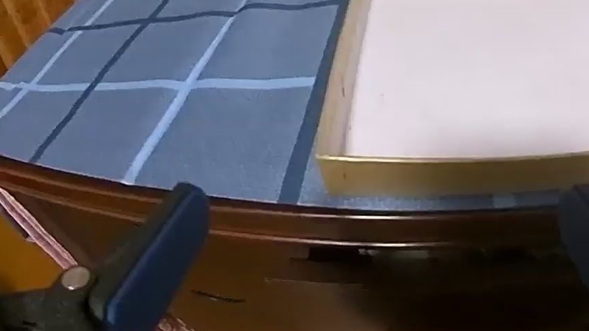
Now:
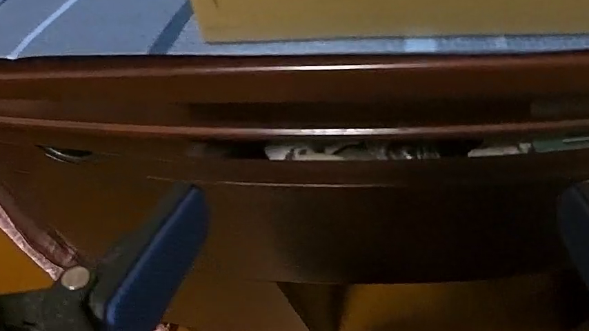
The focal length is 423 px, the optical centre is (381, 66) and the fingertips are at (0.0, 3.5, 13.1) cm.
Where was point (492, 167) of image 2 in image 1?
[551, 268]
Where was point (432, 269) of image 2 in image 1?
[484, 328]
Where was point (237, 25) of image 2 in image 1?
[359, 189]
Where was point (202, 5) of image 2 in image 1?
[331, 175]
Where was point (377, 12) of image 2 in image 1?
[473, 182]
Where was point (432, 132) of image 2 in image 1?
[501, 245]
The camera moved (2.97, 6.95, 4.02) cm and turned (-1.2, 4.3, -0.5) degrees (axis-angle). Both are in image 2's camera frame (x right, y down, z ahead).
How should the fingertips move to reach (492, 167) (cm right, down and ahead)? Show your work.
In image 1: (551, 268)
Lens distortion: too large to triangulate
Depth ≈ 18.4 cm
Right of the camera ≈ 5.1 cm
Down from the camera ≈ 4.6 cm
From the fingertips = (right, down, depth) − fingertips = (5.1, 4.6, 18.4) − (0.0, 3.5, 13.1) = (5.1, 1.1, 5.3) cm
Is that point where the fingertips would close? no
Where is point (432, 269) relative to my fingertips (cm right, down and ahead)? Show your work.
In image 1: (484, 328)
Lens distortion: too large to triangulate
Depth ≈ 23.1 cm
Right of the camera ≈ 3.0 cm
Down from the camera ≈ 12.1 cm
From the fingertips = (right, down, depth) − fingertips = (3.0, 12.1, 23.1) − (0.0, 3.5, 13.1) = (3.0, 8.6, 10.0) cm
Is that point where the fingertips would close? no
